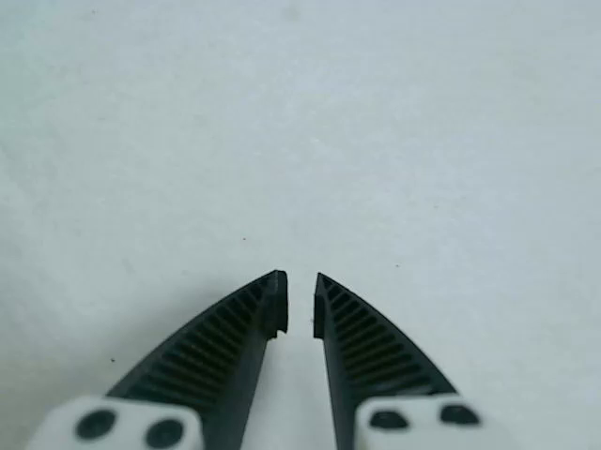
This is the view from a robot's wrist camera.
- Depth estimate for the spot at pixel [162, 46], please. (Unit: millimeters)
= 168
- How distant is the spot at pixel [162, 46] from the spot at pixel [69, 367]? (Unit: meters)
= 0.122
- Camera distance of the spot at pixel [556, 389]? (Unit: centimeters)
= 15.9
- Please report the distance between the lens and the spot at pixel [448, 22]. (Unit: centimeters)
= 18.9
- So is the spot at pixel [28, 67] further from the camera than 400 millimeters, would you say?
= no
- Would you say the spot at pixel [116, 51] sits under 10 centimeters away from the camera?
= no
